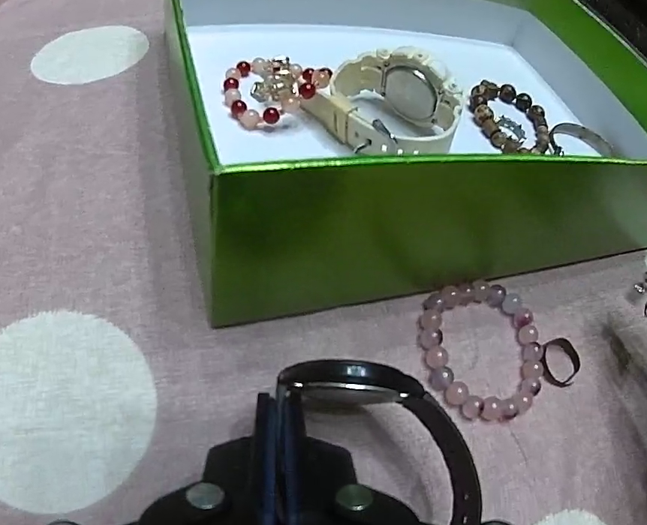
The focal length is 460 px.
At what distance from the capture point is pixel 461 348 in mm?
167

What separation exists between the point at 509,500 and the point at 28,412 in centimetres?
16.4

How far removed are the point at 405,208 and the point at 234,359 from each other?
73 mm

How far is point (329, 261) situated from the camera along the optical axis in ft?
0.436

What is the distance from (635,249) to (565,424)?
0.127m

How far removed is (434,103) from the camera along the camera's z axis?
0.210 metres

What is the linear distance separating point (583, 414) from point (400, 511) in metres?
0.129

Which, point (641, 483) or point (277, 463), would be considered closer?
point (277, 463)

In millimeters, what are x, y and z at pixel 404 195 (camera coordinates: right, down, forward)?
(21, -17, 115)

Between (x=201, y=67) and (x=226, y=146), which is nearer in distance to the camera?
(x=226, y=146)

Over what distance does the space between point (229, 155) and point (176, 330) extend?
84 mm

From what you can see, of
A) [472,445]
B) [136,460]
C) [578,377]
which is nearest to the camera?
[136,460]

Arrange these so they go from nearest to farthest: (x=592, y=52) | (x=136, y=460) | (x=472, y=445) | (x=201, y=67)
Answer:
(x=136, y=460) < (x=472, y=445) < (x=201, y=67) < (x=592, y=52)

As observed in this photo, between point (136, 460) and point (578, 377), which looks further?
point (578, 377)

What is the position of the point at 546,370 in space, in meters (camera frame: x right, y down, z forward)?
(0.091, 0.042, 0.167)

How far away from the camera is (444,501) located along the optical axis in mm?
133

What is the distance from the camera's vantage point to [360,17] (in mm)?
281

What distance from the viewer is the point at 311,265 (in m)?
0.132

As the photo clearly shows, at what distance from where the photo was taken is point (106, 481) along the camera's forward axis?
114 millimetres

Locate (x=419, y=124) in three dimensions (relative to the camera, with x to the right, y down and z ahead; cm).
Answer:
(5.1, -7.1, 22.9)

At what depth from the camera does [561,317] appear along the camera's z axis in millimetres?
186

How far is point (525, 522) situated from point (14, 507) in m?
0.169

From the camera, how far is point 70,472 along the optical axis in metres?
0.113
